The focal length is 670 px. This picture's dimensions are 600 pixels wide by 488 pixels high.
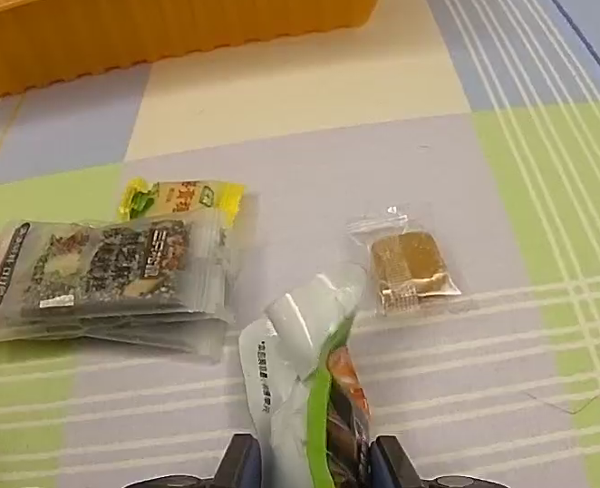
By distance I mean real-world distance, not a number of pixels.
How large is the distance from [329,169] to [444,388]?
0.106 metres

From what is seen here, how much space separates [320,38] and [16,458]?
9.62 inches

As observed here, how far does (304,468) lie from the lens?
4.93 inches

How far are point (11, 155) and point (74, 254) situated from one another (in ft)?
0.375

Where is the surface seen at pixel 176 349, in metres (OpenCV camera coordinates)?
(-0.038, 0.032, 0.206)

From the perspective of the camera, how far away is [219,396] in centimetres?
19.2

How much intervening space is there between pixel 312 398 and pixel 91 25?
0.243 metres

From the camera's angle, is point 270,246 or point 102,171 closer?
point 270,246

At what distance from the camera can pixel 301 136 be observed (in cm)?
27.7

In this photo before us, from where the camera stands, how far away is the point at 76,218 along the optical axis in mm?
258

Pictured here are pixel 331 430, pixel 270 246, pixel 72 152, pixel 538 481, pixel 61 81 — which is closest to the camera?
pixel 331 430

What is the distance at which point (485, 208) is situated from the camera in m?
0.235

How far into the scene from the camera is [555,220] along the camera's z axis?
226 mm

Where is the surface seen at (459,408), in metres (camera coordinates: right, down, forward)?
(0.044, 0.045, 0.180)

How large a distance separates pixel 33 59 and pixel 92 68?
0.032 metres

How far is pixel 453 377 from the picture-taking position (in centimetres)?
18.7

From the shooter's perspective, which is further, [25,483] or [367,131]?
[367,131]

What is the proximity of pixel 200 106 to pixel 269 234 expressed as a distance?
0.306 ft

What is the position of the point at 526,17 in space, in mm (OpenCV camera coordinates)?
(119, -121, 333)

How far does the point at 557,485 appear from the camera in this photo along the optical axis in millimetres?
159

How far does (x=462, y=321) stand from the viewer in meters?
0.201

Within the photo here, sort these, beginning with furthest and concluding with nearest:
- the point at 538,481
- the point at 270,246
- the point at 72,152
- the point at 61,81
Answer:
1. the point at 61,81
2. the point at 72,152
3. the point at 270,246
4. the point at 538,481

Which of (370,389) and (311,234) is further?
(311,234)
